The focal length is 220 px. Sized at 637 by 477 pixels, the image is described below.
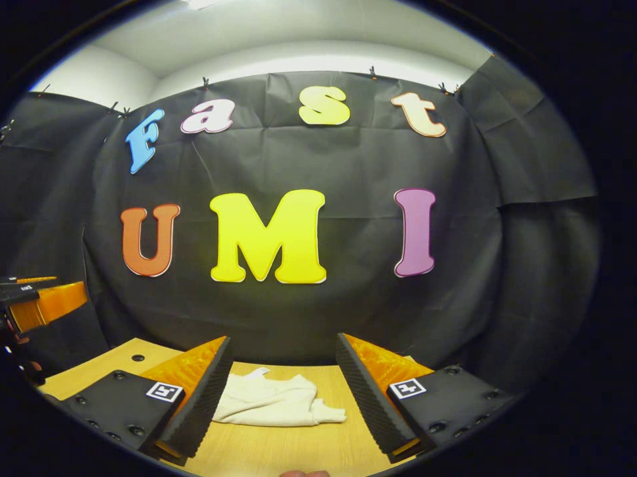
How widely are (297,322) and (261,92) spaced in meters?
1.00

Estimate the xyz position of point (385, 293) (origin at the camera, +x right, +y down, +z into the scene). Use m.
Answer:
(0.213, 0.188, 0.618)

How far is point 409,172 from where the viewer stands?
0.65 m

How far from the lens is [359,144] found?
0.66m

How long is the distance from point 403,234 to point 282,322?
0.48m

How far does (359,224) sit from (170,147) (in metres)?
0.75

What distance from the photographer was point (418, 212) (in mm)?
634

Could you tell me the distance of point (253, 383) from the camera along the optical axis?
471mm

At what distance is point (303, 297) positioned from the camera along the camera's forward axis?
60.1 centimetres

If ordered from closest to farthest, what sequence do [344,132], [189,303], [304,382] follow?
[304,382]
[189,303]
[344,132]

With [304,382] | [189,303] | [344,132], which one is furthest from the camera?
[344,132]

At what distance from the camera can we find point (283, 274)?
60.2cm

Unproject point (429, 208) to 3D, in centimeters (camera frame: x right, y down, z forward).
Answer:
(37.5, -11.4, 63.8)

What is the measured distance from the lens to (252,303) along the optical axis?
59.3 cm

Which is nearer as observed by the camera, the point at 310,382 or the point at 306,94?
the point at 310,382

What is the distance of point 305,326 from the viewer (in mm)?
602

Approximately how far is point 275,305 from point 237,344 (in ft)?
0.71

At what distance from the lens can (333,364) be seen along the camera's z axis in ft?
2.00

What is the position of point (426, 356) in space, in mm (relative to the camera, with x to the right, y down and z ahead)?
(435, 490, 617)

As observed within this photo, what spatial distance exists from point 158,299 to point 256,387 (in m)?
0.48

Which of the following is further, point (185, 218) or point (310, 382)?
point (185, 218)

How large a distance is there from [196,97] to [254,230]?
749mm
